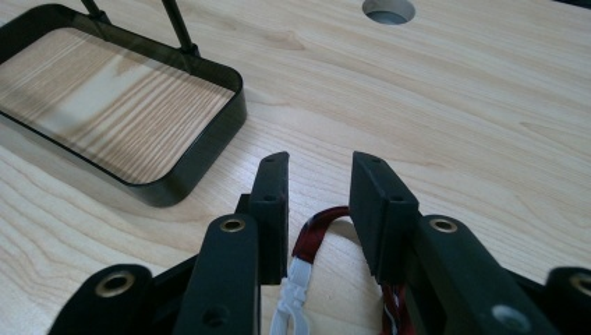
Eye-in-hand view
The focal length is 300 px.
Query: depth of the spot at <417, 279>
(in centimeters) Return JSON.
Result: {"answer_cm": 7.1}
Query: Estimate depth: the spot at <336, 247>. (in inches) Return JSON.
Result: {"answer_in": 6.6}
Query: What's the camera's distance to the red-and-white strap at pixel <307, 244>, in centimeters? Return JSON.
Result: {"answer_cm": 16.0}
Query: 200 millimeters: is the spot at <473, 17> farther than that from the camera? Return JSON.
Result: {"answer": true}
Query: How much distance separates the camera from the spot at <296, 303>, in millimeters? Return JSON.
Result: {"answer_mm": 148}
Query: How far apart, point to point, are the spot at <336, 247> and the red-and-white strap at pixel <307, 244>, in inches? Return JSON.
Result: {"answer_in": 0.7}
